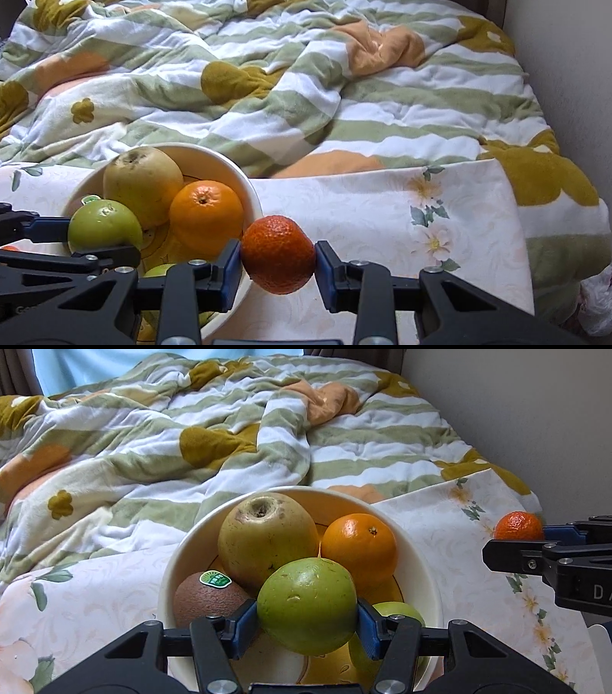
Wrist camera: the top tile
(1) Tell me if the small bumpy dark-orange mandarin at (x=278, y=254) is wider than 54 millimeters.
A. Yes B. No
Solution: B
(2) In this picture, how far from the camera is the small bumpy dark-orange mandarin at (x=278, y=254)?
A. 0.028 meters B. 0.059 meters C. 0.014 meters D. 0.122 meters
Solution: D
